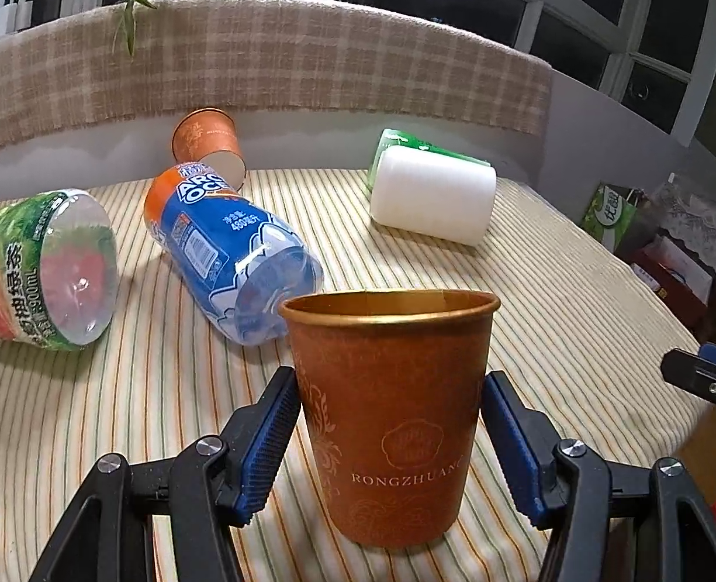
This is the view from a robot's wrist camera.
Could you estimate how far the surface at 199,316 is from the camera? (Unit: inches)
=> approx. 8.0 in
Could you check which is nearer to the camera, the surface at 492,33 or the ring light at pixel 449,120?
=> not in frame
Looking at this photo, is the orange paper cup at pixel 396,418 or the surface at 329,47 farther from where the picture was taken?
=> the surface at 329,47
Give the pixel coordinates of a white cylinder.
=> 434,202
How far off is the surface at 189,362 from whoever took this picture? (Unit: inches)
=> approx. 7.0 in
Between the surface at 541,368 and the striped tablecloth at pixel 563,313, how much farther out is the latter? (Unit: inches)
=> approx. 1.9 in
